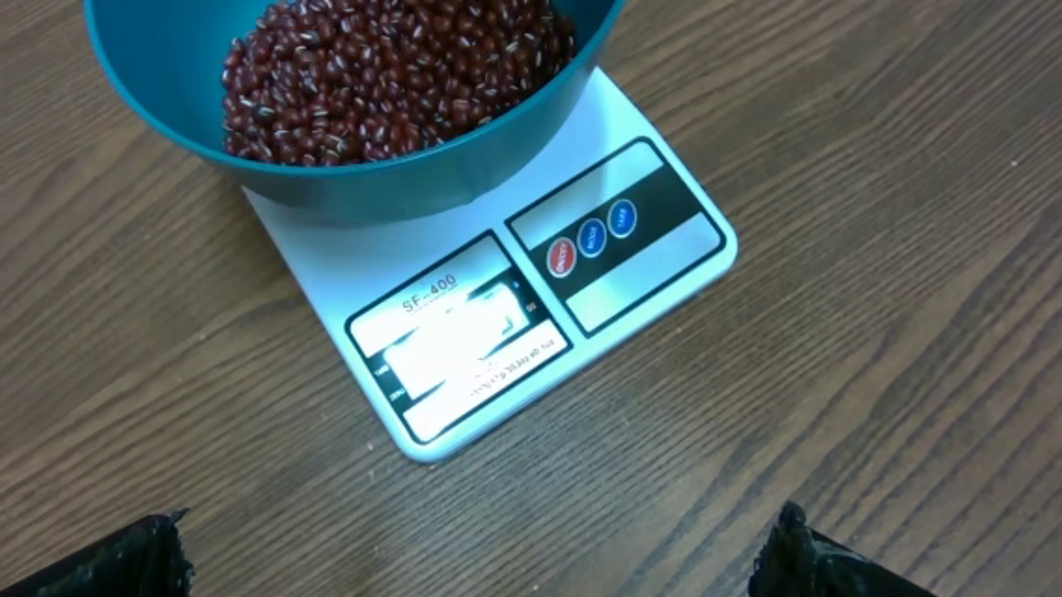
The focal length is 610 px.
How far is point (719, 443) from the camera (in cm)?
22.4
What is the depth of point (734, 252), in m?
0.23
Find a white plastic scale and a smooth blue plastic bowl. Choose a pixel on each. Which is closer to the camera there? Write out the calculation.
White plastic scale: at (473, 299), depth ≈ 23.0 cm
Smooth blue plastic bowl: at (163, 38), depth ≈ 20.7 cm
Compare the depths: 20.7 < 23.0
Closer to the camera: smooth blue plastic bowl
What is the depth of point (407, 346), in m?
0.23
